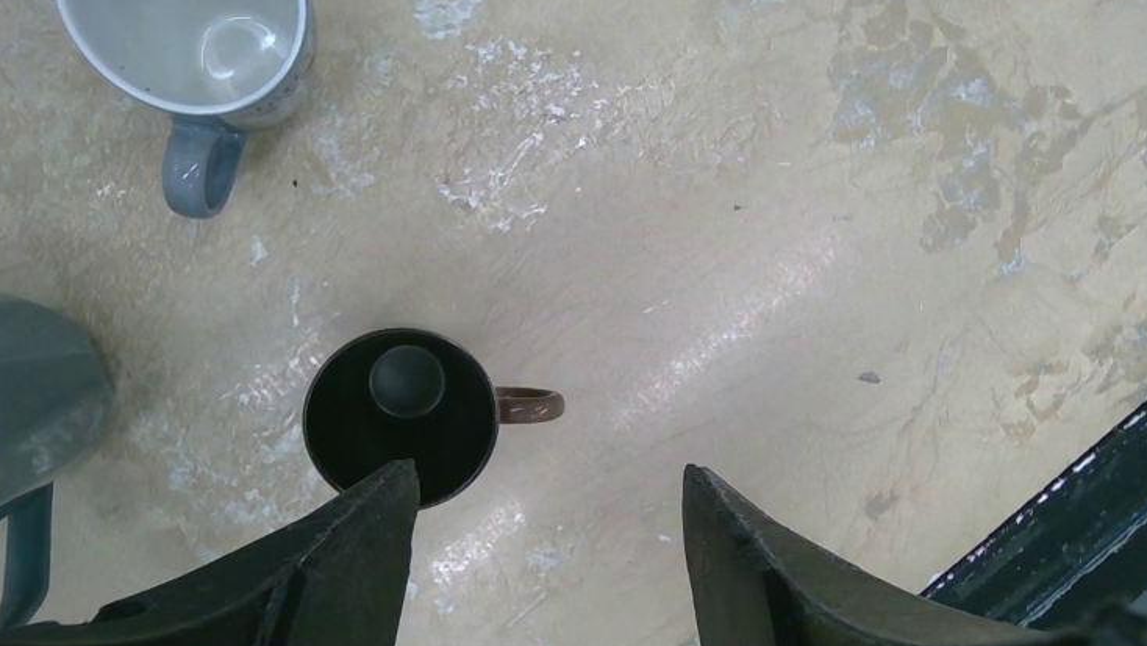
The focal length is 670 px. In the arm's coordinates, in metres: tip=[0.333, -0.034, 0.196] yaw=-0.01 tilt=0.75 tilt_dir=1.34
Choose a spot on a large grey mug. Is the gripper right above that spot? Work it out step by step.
Large grey mug: at (11, 382)
Where the gripper would land: (503, 400)
Offset right in the image ≈ -0.151 m
Offset up in the image ≈ 0.012 m
Image right, in the arm's axes = (cos(yaw), sin(yaw)) = (cos(-0.01), sin(-0.01)) = (1.000, -0.010)
Image up, in the arm's axes = (-sin(yaw), cos(yaw)) = (0.010, 1.000)
Move = offset right × image right + offset up × image up = -0.151 × (1.000, -0.010) + 0.012 × (0.010, 1.000) = (-0.151, 0.014) m
New position = tip + move = (0.333, -0.034) + (-0.151, 0.014) = (0.182, -0.020) m
Length of the move = √((-0.151)² + 0.014²) = 0.152 m
Lined up (within 0.02 m)? 0.152 ≥ 0.02, so no
